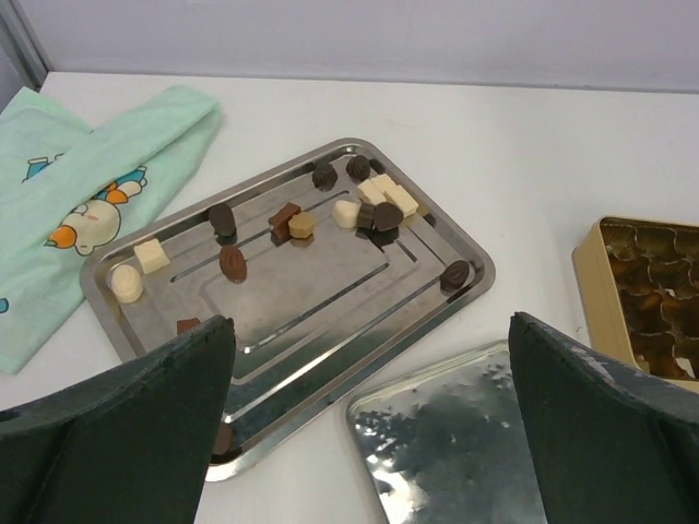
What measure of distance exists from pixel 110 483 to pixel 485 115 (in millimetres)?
650

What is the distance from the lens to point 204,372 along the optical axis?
0.123m

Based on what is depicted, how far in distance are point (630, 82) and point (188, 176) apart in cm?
67.8

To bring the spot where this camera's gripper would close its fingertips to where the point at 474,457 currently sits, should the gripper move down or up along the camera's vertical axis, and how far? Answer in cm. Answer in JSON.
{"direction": "down", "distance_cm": 14.5}

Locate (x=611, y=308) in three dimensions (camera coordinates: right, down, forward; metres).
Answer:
(0.245, 0.043, 0.425)

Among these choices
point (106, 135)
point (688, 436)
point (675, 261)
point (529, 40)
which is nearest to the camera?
point (688, 436)

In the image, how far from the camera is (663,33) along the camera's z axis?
25.77 inches

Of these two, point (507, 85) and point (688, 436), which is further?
point (507, 85)

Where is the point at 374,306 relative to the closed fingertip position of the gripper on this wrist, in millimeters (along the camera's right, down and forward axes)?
(18, 24, 313)

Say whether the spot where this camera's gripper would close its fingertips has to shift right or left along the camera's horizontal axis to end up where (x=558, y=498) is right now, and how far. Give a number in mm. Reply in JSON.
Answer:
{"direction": "right", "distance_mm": 41}

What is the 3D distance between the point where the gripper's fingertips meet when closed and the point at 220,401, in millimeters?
50

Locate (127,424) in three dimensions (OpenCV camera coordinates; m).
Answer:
(-0.040, 0.029, 0.086)

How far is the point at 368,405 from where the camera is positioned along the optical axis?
16.09 inches

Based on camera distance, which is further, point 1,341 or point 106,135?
point 106,135

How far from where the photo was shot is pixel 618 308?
41.4 centimetres

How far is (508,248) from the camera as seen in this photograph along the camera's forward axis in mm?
515

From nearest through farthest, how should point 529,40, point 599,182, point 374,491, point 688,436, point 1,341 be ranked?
1. point 688,436
2. point 374,491
3. point 1,341
4. point 599,182
5. point 529,40

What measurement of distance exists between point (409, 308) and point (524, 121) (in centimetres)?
34.9

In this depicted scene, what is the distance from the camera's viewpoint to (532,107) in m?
0.656

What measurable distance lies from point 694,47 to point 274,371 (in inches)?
30.05

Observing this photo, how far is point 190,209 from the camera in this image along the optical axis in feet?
1.656

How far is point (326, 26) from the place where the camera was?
62.1 centimetres

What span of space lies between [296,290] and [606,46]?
58.6 centimetres

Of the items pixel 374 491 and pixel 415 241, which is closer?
pixel 374 491

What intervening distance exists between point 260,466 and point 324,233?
0.239 m

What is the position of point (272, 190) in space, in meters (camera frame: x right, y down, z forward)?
(-0.086, -0.081, 0.537)

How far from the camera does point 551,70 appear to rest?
693 mm
